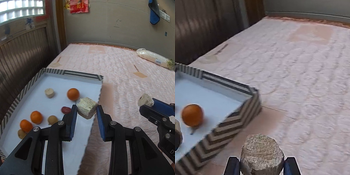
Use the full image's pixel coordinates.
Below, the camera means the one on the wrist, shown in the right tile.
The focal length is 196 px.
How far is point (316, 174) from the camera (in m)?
0.195
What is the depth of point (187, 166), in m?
0.199
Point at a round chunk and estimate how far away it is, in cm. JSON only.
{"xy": [263, 164], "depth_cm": 11.1}
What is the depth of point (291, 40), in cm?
46.6
